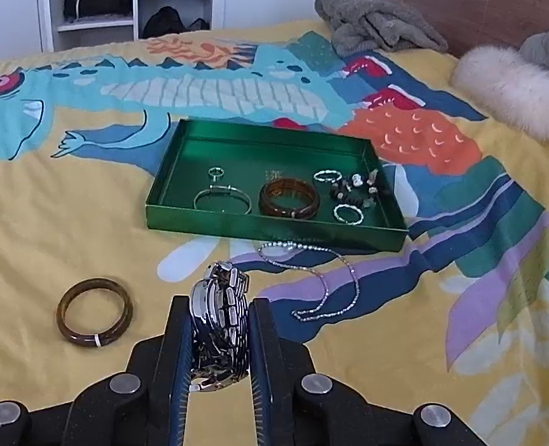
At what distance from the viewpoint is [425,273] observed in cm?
41.3

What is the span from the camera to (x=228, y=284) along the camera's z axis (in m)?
0.121

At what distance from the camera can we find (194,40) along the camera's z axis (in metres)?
1.119

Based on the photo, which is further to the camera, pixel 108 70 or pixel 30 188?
pixel 108 70

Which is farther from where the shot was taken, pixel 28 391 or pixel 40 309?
pixel 40 309

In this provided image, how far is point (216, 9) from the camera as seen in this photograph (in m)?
1.457

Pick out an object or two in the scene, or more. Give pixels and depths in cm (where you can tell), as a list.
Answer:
- fur cushion (523, 97): 54.1 cm
- grey cloth (377, 23): 87.1 cm
- green tray (387, 227)
- amber bangle (289, 198)
- silver metal watch (221, 320): 11.2 cm
- silver chain necklace (329, 281)

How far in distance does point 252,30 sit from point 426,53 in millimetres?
650

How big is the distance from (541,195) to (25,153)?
29.98 inches

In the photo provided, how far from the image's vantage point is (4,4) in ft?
5.065

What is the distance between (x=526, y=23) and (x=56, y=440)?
3.859ft

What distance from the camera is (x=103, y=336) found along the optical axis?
313 millimetres

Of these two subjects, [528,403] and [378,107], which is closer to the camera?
[528,403]

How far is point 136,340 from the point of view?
1.065 ft

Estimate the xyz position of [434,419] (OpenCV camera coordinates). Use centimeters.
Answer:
(3.5, 4.1, 7.1)

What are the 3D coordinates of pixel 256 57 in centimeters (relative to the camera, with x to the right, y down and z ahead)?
(-4.1, -44.3, 98.9)

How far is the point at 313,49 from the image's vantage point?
1.037 metres

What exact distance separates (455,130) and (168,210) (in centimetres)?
49.0
